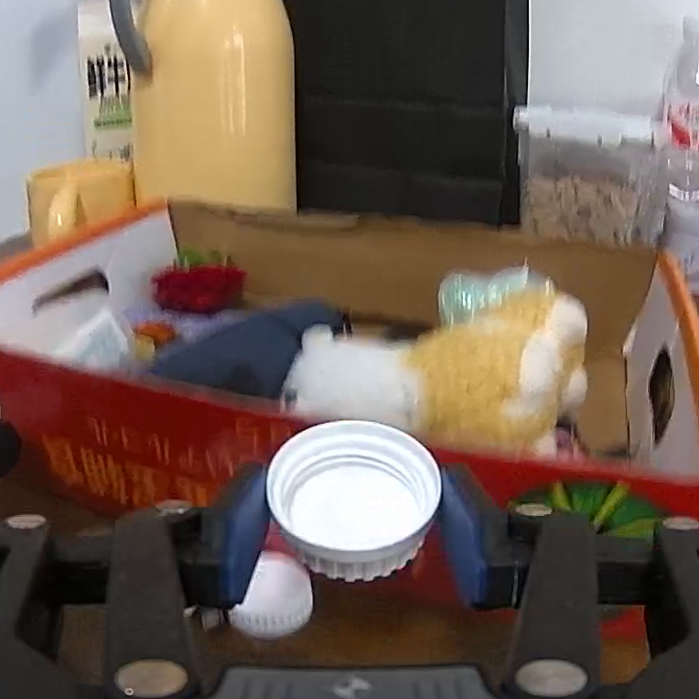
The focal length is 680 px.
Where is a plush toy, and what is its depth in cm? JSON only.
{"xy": [492, 382], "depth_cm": 22.9}
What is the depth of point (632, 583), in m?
0.088
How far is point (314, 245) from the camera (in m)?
0.433
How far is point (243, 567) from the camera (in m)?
0.099
